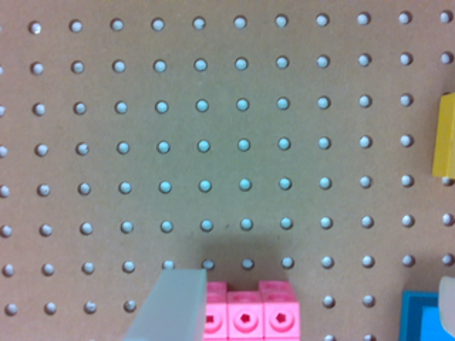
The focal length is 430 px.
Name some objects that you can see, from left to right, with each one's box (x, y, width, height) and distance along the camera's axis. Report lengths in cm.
pink plastic block: [203, 281, 25, 59], 23.8 cm
pink plastic block: [228, 291, 36, 49], 23.8 cm
pink plastic block: [259, 281, 41, 59], 23.8 cm

